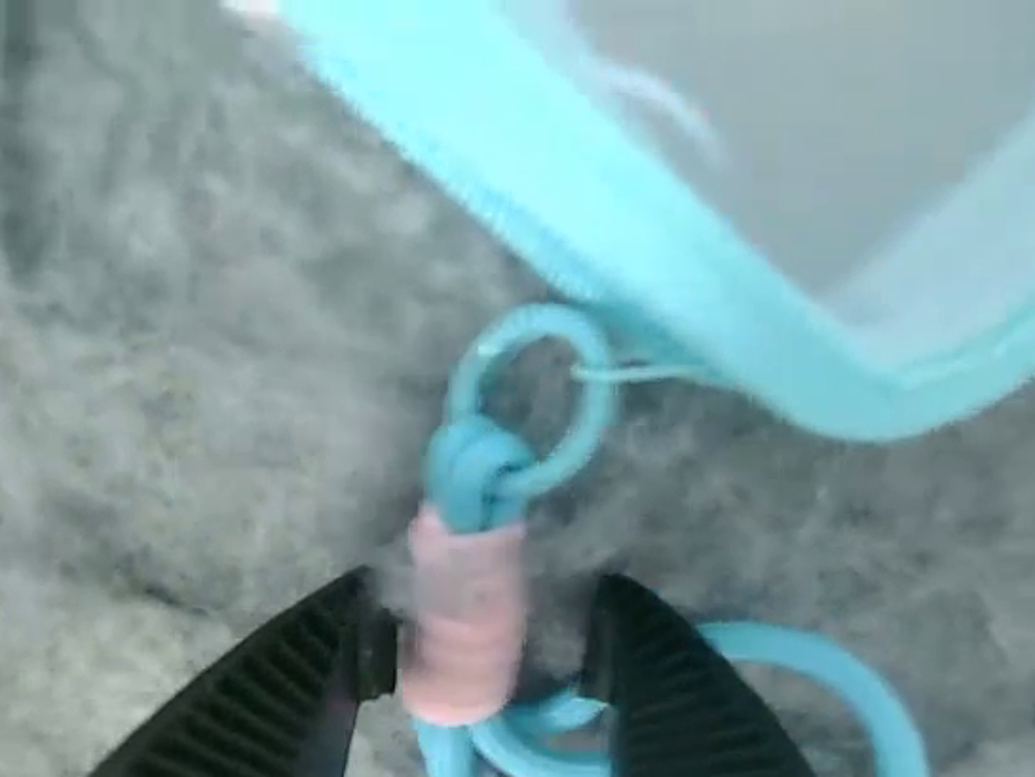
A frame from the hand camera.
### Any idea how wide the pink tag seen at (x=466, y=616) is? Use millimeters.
The pink tag seen at (x=466, y=616): about 16 millimeters.

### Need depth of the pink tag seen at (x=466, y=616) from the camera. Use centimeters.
The camera is 11.2 centimeters from the pink tag seen at (x=466, y=616).

